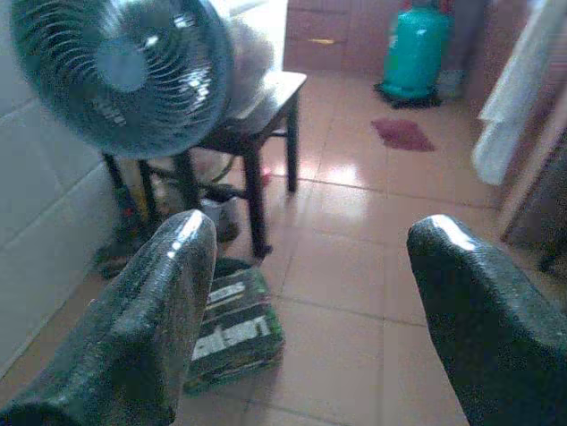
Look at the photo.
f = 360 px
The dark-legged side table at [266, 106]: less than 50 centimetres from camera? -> no
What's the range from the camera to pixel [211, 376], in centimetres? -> Pixel [211, 376] sits about 72.9 centimetres away.
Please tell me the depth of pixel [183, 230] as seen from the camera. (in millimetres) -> Pixel [183, 230] sits about 84 millimetres away.
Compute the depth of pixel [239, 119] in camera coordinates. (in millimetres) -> That's 831 millimetres.
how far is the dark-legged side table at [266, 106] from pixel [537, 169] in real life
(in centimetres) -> That's roughly 73.0 centimetres.
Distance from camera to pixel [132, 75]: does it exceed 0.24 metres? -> yes
